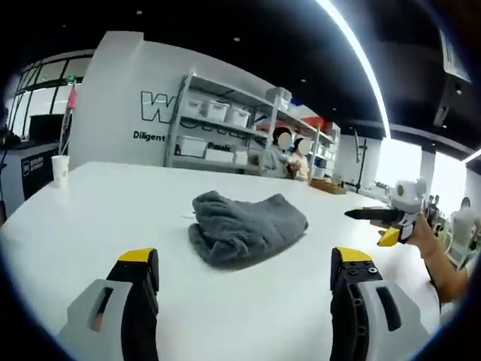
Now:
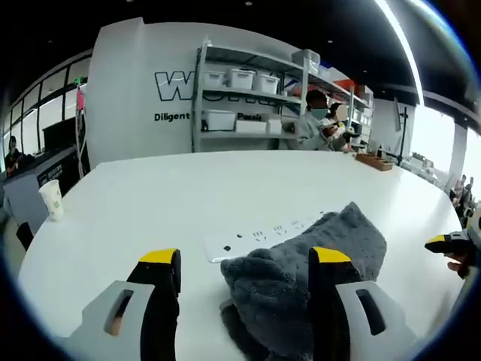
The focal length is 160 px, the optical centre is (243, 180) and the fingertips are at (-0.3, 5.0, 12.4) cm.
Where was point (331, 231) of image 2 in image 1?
[260, 206]
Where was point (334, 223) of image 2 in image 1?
[263, 202]
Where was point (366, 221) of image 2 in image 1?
[288, 203]
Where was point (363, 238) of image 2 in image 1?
[285, 213]
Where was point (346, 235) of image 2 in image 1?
[271, 210]
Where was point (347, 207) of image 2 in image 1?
[275, 195]
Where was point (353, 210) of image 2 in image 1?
[279, 197]
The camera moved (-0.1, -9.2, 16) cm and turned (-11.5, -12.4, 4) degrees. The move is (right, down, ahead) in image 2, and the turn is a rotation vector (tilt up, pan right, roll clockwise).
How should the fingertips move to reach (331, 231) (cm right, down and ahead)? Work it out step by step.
Match in image 1: (260, 206)
Lens distortion: too large to triangulate
Depth ~ 18.6 cm
Right of the camera ~ 12.0 cm
Down from the camera ~ 7.0 cm
From the fingertips = (right, down, depth) - fingertips = (12.0, 7.0, 18.6) - (-0.3, 5.0, 12.4) = (12.3, 2.0, 6.2) cm
Is that point where the fingertips would close? no
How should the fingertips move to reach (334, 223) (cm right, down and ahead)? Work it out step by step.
Match in image 1: (263, 202)
Lens distortion: too large to triangulate
Depth ~ 20.0 cm
Right of the camera ~ 13.3 cm
Down from the camera ~ 6.4 cm
From the fingertips = (right, down, depth) - fingertips = (13.3, 6.4, 20.0) - (-0.3, 5.0, 12.4) = (13.6, 1.4, 7.6) cm
Is that point where the fingertips would close? no
